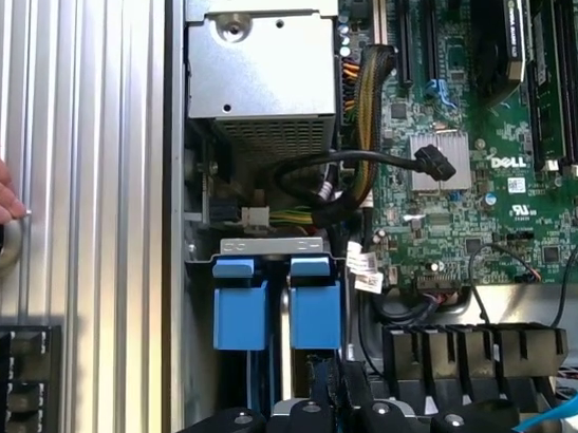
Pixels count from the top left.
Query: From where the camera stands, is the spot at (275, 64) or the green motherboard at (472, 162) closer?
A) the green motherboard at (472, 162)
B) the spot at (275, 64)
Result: B
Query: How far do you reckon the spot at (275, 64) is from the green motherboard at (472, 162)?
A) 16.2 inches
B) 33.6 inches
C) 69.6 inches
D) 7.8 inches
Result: D
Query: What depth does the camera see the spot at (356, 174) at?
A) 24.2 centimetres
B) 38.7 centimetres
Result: A
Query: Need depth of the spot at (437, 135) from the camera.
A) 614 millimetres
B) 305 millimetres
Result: B
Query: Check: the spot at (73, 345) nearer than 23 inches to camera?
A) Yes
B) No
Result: A
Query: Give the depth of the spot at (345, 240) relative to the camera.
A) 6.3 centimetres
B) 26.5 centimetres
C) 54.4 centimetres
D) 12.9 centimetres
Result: B
